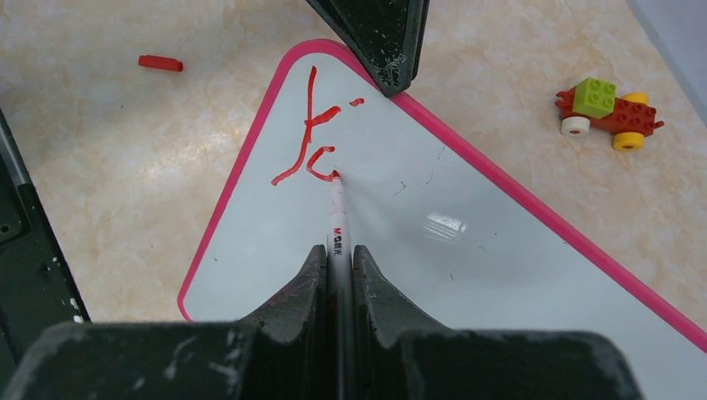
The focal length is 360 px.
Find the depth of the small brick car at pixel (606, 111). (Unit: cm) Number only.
37.3

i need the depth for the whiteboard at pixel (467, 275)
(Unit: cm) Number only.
18.7

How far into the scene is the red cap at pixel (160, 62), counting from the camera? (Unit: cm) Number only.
37.6

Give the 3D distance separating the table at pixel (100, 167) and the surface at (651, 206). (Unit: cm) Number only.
60.4

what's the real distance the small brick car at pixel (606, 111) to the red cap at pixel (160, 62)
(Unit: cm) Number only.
47.1

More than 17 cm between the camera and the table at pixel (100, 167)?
Yep.

